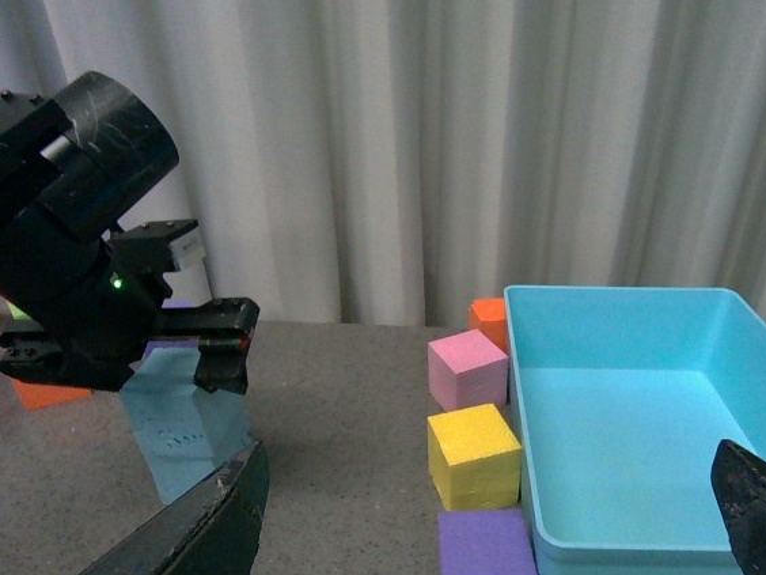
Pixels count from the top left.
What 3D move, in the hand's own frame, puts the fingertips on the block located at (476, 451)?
22 millimeters to the right; 215 millimeters down; 235 millimeters forward.

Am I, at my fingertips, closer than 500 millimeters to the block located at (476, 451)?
Yes.

